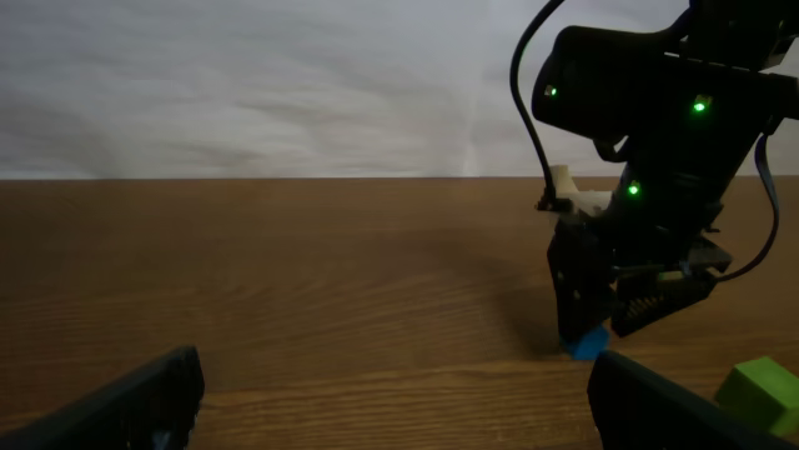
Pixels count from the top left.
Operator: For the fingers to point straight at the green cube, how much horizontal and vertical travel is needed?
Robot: Right: 7.5 inches, down: 4.0 inches.
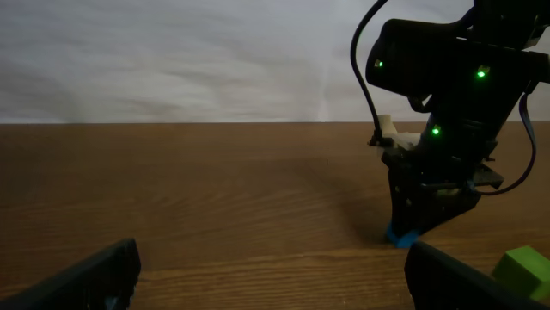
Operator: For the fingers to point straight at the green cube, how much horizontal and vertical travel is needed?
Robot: Right: 7.5 inches, down: 4.0 inches.
